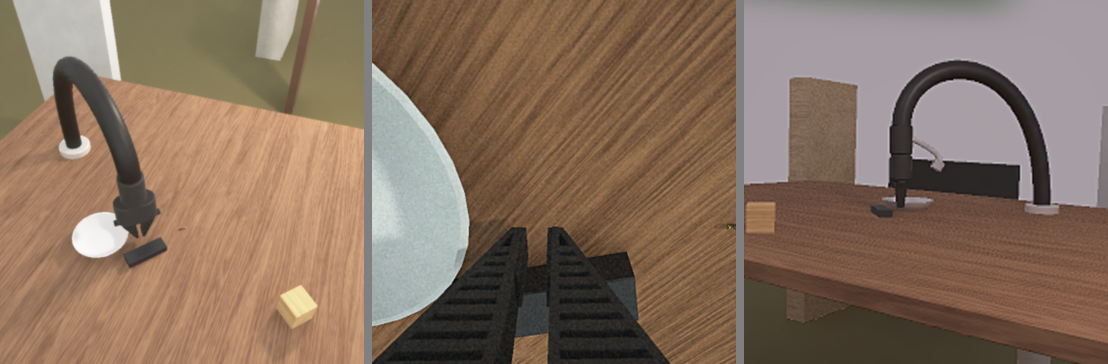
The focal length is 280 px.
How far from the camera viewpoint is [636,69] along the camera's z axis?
103mm

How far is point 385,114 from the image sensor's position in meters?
0.103

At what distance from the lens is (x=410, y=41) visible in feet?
0.325

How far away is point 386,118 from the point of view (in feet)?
0.344

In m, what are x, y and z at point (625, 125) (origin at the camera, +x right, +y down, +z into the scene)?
(0.029, -0.023, 0.113)

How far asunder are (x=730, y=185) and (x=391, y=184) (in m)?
0.149

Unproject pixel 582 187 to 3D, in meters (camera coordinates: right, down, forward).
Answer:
(0.013, 0.003, 0.127)

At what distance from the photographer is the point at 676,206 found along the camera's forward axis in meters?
0.132

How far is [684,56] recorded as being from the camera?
10.1 centimetres

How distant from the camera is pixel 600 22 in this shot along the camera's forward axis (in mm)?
96

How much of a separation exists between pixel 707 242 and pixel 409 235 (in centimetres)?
14.5

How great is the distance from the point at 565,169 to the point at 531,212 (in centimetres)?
2.8

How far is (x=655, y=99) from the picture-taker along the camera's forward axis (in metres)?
0.108

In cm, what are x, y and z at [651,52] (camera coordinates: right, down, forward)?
(3.5, -4.6, 10.0)

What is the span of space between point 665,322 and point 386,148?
6.99 inches

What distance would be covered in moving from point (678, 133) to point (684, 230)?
0.052 meters

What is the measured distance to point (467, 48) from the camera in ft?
0.328
